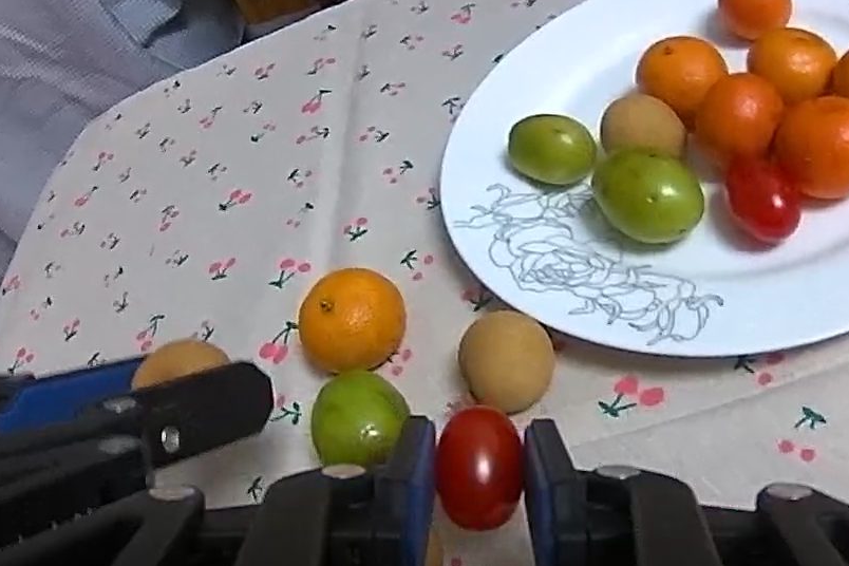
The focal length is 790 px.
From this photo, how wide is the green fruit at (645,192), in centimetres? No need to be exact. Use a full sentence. The breadth of the green fruit at (645,192) is about 3 centimetres.
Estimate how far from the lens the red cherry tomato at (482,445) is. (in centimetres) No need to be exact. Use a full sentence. From the lens, the red cherry tomato at (482,445) is about 14 centimetres away.
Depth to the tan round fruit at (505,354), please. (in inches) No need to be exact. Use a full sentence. The range from the camera to the tan round fruit at (505,354) is 8 inches.
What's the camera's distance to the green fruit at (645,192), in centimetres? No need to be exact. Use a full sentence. From where the picture was taken, the green fruit at (645,192) is about 23 centimetres away.
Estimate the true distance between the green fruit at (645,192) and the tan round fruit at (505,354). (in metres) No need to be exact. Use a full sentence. The segment joining the green fruit at (645,192) and the tan round fruit at (505,354) has a length of 0.06 metres.
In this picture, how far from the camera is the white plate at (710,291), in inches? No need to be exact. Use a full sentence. From the viewpoint of this photo, the white plate at (710,291) is 8 inches away.
